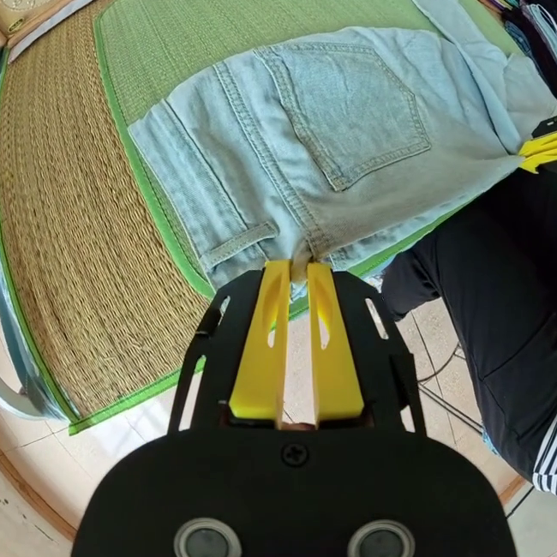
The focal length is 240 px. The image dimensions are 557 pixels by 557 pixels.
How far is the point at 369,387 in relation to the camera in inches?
2.59

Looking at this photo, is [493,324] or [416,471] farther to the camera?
[493,324]

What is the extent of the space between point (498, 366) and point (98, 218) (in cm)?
57.5

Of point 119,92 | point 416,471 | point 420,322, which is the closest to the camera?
point 416,471

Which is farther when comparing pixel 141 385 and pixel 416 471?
pixel 141 385

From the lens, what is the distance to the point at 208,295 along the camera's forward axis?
0.816ft

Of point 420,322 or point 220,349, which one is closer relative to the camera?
point 220,349

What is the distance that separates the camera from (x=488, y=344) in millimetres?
267

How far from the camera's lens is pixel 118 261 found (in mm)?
245

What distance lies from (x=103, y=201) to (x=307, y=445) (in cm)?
31.9

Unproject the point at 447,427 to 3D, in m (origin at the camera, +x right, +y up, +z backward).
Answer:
(0.920, -0.836, -0.984)

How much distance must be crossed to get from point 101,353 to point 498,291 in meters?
0.522

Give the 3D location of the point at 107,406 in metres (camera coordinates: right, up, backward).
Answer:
(-0.224, -0.165, -0.244)

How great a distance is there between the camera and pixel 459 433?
0.998 meters

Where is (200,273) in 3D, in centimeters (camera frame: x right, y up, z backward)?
(-8.3, 0.5, -24.9)

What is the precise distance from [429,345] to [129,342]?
42.68 inches

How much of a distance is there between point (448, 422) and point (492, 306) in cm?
122.0

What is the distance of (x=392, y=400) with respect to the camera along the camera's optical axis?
0.201ft

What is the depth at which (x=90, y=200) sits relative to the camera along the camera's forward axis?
24.0 centimetres

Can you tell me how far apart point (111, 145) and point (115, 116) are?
0.149ft

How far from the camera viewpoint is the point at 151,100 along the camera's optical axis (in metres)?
0.237

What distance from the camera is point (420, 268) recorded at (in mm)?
406

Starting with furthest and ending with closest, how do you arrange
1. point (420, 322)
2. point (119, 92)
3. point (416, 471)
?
point (420, 322), point (119, 92), point (416, 471)
